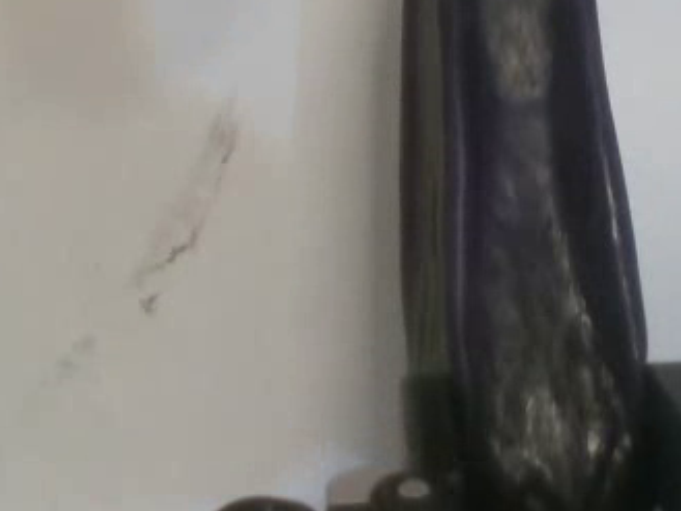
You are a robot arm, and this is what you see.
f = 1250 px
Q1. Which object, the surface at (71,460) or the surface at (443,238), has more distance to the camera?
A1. the surface at (71,460)

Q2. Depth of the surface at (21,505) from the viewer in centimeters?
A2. 25.7 cm

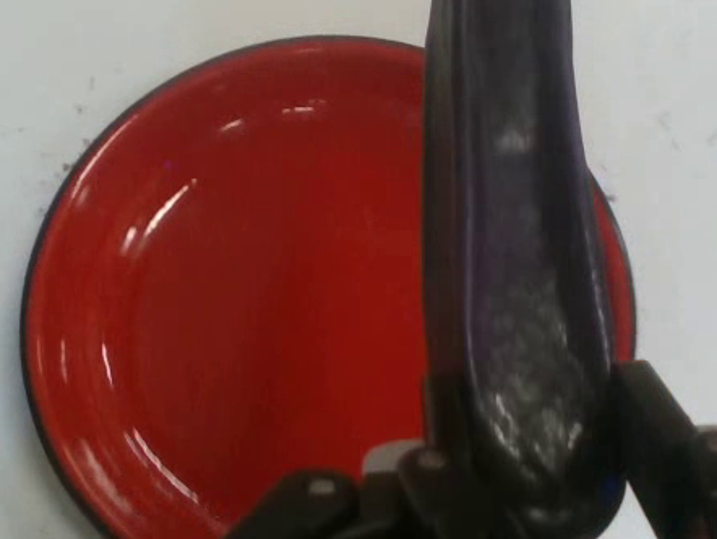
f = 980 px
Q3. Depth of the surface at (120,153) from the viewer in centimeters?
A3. 41.0 cm

